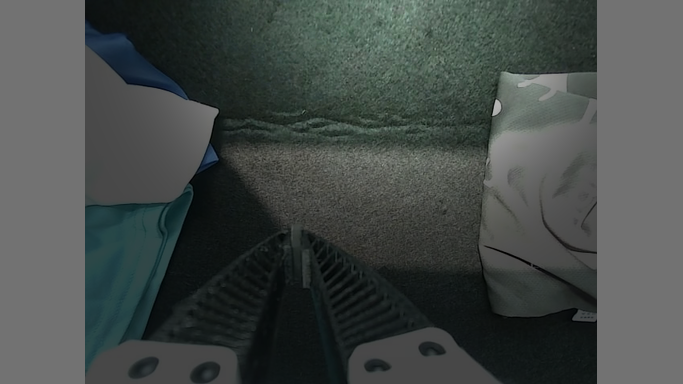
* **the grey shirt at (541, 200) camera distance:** 23.1 cm
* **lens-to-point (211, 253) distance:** 24.6 cm
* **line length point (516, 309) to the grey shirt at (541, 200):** 7.5 cm
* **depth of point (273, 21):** 21.6 cm
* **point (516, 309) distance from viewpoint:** 24.5 cm
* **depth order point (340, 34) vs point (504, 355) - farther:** point (504, 355)
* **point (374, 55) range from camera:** 22.0 cm
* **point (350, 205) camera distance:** 23.7 cm
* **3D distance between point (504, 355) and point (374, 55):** 22.0 cm
